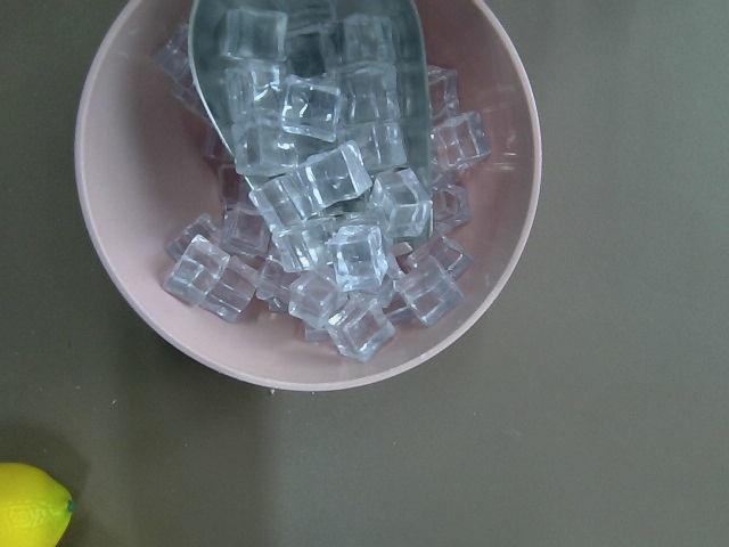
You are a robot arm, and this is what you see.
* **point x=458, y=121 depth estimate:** 267 mm
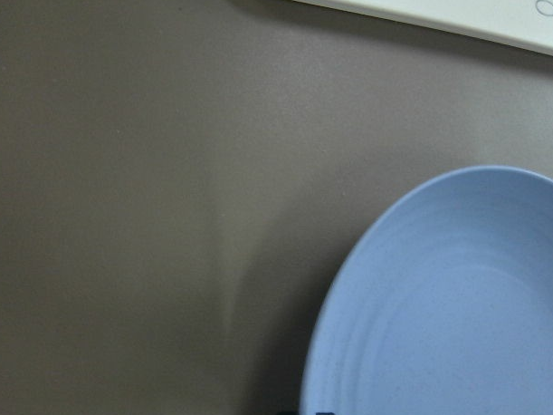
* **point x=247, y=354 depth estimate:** 180 mm
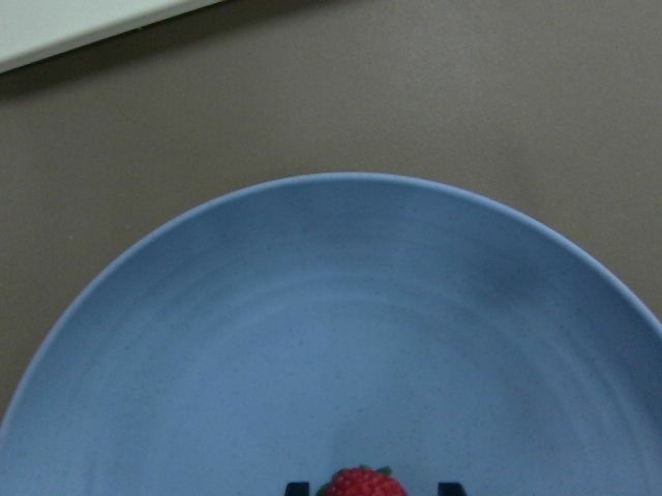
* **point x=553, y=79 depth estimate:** 181 mm
